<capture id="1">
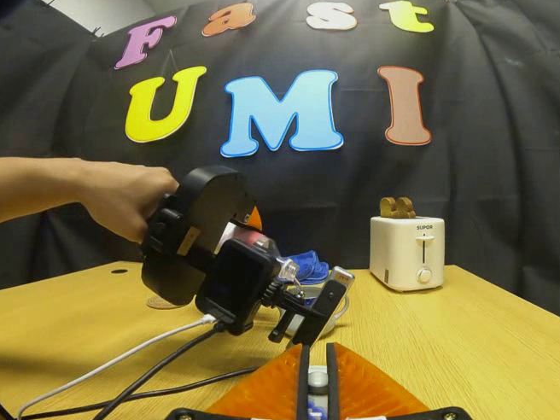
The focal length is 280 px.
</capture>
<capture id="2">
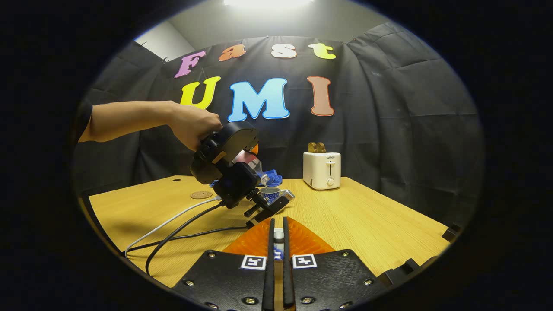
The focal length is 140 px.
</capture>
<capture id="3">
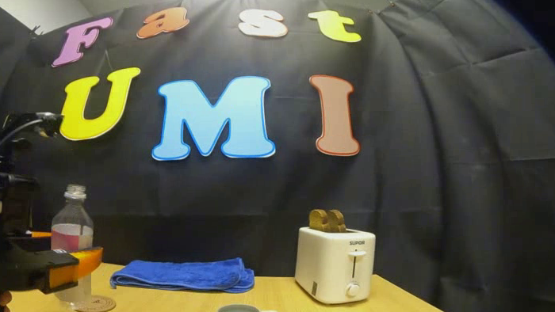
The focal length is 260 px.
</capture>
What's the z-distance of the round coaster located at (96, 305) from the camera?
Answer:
29.4 cm
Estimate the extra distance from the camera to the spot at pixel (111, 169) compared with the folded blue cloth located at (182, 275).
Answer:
14.8 cm
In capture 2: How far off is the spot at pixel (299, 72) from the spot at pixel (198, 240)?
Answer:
102.0 cm
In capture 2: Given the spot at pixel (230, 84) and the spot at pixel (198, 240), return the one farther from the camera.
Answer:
the spot at pixel (230, 84)
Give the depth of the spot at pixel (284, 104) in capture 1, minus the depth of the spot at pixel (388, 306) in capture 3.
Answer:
37.2 cm
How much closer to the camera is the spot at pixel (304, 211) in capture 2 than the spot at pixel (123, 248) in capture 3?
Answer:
26.8 cm
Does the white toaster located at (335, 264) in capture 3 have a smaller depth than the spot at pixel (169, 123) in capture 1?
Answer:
yes
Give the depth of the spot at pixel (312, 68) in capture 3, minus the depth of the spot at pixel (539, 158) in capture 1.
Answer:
38.7 cm
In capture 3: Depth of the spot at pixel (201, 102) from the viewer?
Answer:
75.4 cm
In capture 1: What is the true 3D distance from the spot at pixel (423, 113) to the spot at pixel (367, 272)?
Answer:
57.4 cm
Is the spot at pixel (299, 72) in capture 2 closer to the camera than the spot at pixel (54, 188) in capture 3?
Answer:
no
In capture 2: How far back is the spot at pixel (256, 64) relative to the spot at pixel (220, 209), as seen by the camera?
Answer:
38.1 cm
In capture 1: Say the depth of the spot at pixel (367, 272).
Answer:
68.4 cm
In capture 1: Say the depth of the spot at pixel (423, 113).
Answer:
70.7 cm
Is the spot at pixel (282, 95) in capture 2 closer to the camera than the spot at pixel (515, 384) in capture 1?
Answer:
no
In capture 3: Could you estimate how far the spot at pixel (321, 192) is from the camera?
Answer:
72.5 cm
